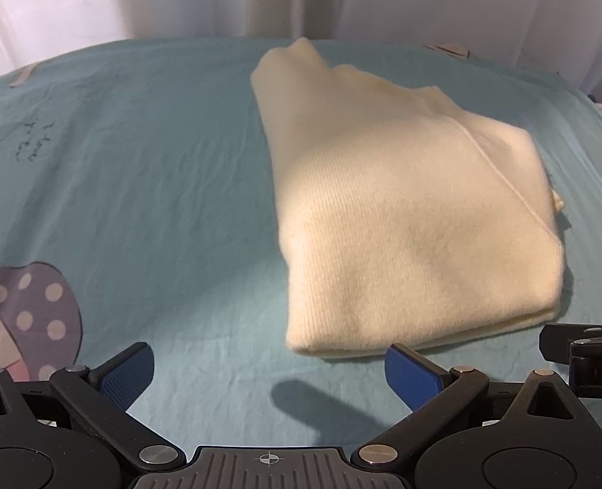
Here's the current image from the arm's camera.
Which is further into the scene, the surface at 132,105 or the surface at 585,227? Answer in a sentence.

The surface at 132,105 is the farther one.

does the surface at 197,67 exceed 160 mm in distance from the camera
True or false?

True.

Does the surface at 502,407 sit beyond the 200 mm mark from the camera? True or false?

False.

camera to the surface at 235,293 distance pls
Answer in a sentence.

That's 225 mm.

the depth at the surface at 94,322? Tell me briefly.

Looks like 211 mm.

